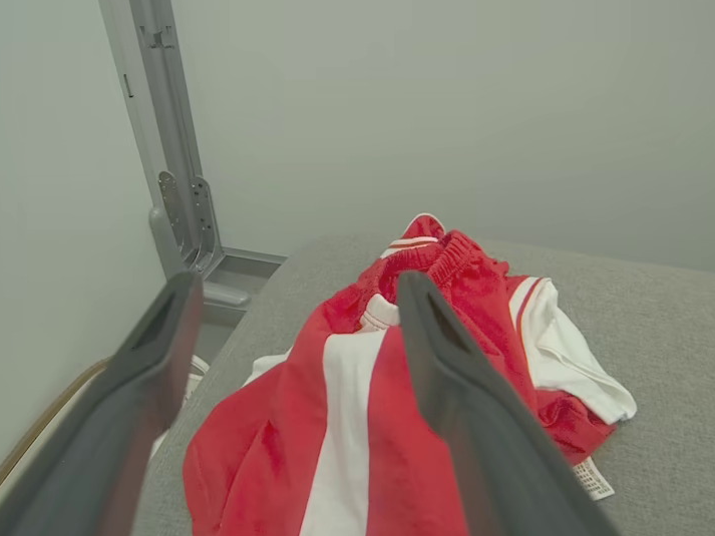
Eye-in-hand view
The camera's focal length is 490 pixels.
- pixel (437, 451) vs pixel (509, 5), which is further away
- pixel (509, 5)
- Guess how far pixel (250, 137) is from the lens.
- 0.814 m
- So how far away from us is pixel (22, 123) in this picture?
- 0.487 m
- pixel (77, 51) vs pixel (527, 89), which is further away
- pixel (527, 89)
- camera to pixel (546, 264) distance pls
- 0.481 m
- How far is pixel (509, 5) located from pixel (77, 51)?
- 0.539 m
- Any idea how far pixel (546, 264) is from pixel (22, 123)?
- 0.560 m
